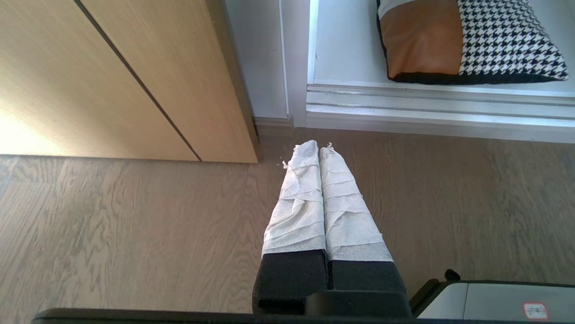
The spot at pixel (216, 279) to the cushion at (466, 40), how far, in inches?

32.7

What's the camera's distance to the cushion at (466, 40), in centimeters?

70.2

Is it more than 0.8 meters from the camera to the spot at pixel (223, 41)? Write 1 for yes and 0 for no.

0

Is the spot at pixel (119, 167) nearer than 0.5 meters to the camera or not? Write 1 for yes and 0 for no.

0

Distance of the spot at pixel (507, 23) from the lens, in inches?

27.5

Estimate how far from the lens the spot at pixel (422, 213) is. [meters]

0.742

